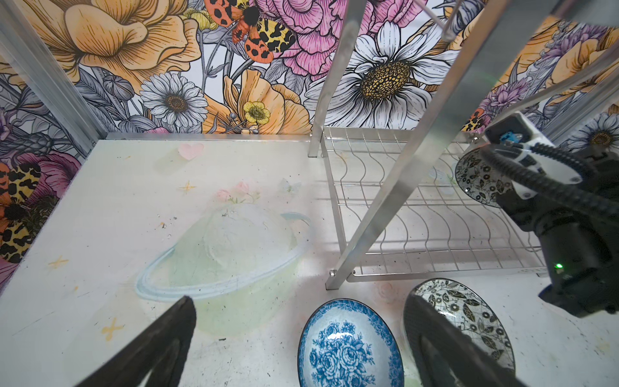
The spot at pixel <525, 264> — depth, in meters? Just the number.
0.391
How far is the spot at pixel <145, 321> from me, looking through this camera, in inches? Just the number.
11.3
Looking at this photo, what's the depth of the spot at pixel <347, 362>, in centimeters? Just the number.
27.8
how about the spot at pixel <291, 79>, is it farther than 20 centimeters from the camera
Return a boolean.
True
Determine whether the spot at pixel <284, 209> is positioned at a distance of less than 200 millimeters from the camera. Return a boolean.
False
